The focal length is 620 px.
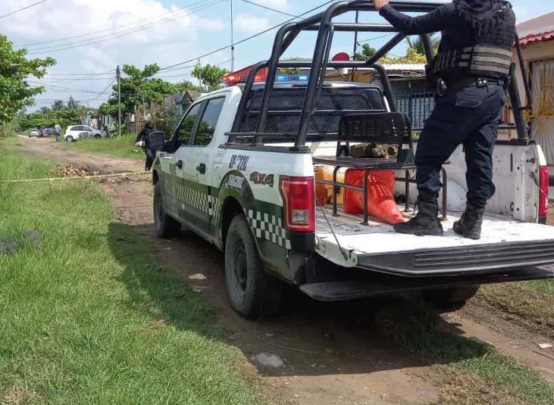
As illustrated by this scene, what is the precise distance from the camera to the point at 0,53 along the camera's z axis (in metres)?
27.8

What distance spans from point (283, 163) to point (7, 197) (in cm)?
646

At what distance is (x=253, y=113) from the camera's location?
5.77 metres

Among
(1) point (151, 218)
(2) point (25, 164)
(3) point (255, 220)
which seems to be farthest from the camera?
(2) point (25, 164)

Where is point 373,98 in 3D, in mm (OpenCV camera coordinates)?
(942, -1028, 6170)

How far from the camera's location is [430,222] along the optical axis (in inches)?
166

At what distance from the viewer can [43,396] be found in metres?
3.13

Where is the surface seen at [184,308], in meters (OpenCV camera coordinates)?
(-0.75, 0.86, 5.00)

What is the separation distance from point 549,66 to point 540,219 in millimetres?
7359

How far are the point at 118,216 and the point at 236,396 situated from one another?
6672 mm

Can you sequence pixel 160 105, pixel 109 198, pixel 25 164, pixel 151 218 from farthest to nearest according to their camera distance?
pixel 160 105 > pixel 25 164 > pixel 109 198 > pixel 151 218

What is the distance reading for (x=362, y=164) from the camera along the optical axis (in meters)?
4.85

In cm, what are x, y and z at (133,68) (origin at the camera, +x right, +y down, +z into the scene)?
(-1170, -1097, 4914)

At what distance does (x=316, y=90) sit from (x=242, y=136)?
1188 mm

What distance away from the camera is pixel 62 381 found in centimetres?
330

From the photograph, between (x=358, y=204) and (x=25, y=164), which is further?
(x=25, y=164)

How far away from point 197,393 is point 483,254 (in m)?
1.89

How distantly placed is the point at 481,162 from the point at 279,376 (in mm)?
1946

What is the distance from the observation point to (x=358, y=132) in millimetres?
5637

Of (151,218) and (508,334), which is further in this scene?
(151,218)

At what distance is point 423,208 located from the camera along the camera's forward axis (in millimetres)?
4208

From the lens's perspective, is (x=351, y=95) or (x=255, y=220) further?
(x=351, y=95)

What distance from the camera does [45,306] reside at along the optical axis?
4451mm
